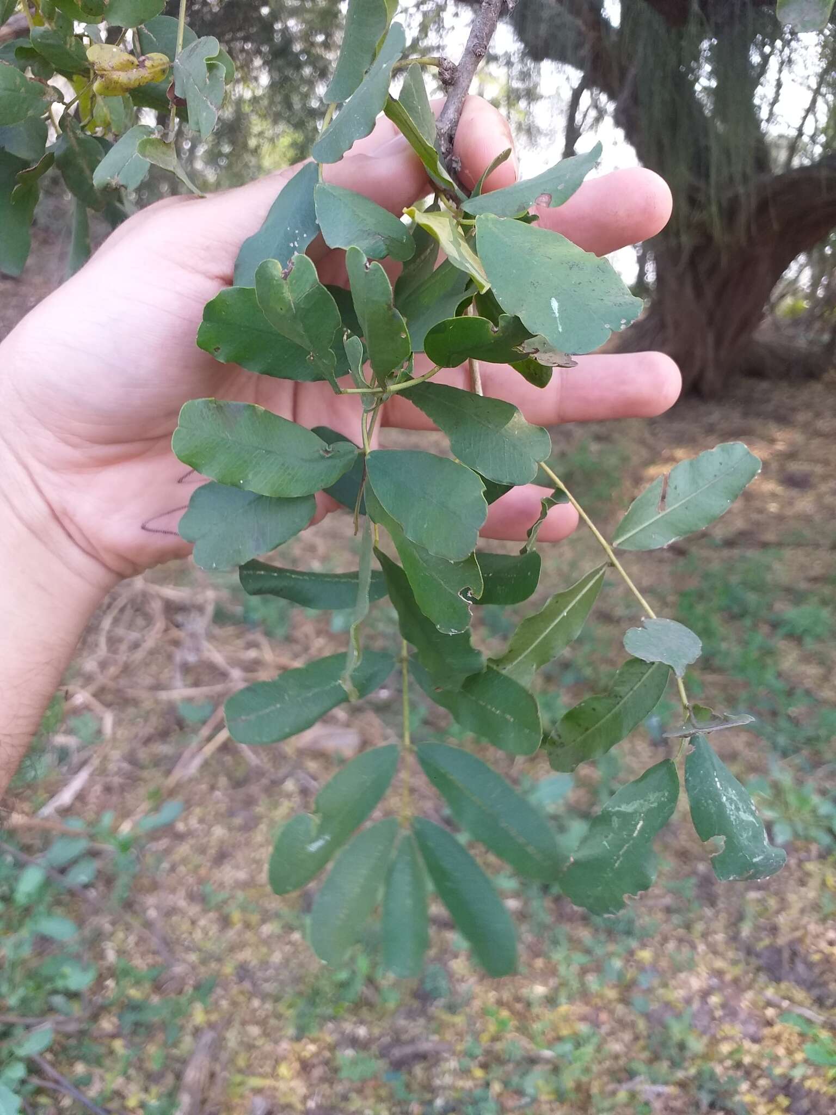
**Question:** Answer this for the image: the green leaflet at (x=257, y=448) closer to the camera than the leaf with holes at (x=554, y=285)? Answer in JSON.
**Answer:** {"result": false}

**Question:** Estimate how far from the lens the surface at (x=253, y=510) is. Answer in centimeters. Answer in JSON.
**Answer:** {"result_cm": 27.2}

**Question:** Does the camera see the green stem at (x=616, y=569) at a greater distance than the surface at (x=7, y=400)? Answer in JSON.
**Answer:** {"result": false}

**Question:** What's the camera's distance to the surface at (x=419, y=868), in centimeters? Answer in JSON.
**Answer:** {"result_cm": 35.7}

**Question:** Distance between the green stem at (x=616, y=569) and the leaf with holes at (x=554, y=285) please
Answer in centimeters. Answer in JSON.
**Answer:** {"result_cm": 11.0}

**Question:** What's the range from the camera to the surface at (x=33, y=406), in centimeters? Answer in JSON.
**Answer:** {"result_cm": 40.5}

